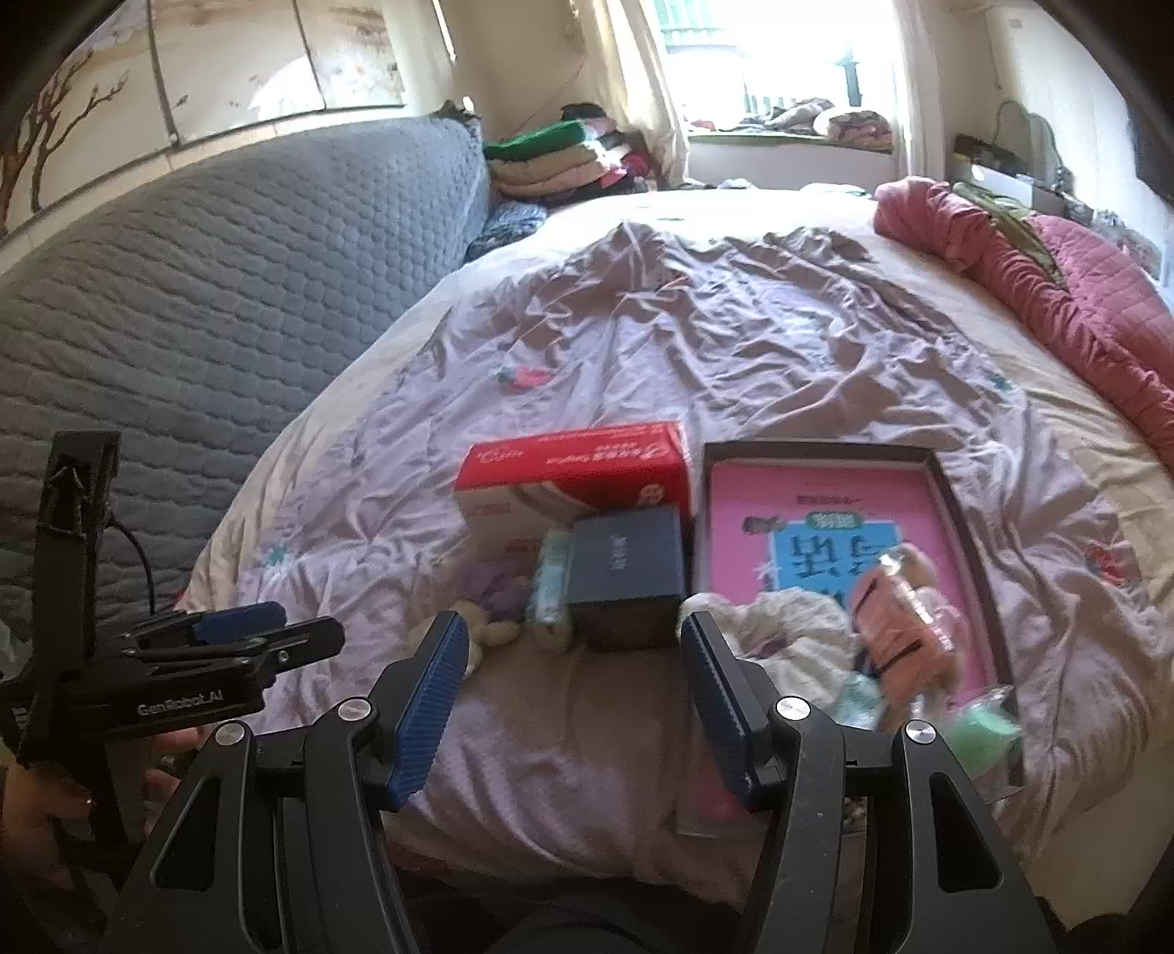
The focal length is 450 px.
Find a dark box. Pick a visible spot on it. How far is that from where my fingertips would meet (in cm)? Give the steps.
Where the fingertips would meet: pixel (582, 627), depth ≈ 12.9 cm
Dark box: pixel (625, 574), depth ≈ 27.6 cm
Forward = object depth - fingertip depth = 27.6 - 12.9 = 14.7 cm
Right of the fingertips ≈ 2.8 cm
Down from the fingertips ≈ 0.8 cm
Distance = √(forward² + right² + down²) = √(14.7² + 2.8² + 0.8²) = 15.0 cm
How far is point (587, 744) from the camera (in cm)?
25.3
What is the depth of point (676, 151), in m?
1.91
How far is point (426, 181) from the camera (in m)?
1.09
